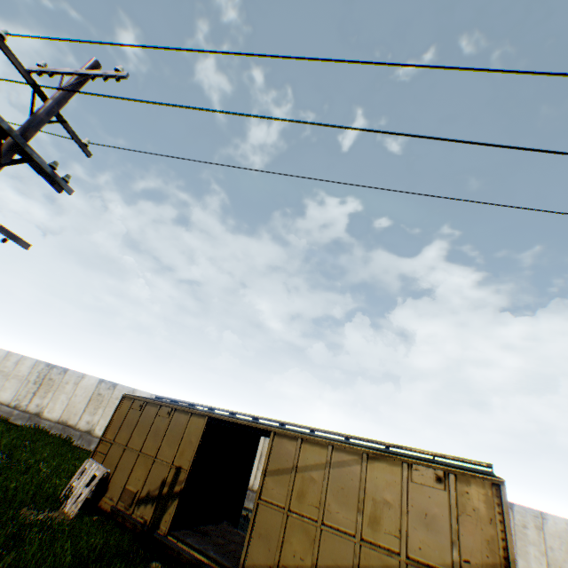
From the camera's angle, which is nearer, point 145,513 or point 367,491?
point 367,491

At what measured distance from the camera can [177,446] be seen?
9.16m

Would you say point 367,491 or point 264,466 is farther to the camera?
point 264,466

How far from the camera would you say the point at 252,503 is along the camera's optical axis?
1430 cm

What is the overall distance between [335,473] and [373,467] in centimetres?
92

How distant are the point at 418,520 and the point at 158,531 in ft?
22.8

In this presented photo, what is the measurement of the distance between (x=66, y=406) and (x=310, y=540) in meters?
17.9

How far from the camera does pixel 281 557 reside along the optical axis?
6234 mm

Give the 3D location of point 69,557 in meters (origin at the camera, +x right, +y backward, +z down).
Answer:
(-4.67, -6.18, 5.96)

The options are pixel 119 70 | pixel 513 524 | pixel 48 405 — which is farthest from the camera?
pixel 48 405

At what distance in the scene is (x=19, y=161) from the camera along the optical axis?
16.1ft

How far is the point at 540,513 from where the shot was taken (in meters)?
13.3

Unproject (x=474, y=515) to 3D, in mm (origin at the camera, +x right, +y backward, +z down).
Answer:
(3493, -5211, 4242)

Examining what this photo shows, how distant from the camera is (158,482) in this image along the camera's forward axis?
8.82m

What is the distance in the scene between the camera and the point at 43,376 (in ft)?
60.0

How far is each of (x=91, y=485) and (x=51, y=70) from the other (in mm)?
11594

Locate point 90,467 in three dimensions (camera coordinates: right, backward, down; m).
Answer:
(-6.77, -9.95, 6.42)

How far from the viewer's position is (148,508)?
333 inches

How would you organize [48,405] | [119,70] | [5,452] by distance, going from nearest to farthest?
1. [119,70]
2. [5,452]
3. [48,405]

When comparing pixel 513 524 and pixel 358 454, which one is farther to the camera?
pixel 513 524

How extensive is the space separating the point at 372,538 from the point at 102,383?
58.6ft

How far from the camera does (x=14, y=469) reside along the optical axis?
10.5m

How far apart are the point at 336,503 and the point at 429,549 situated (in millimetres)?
1861
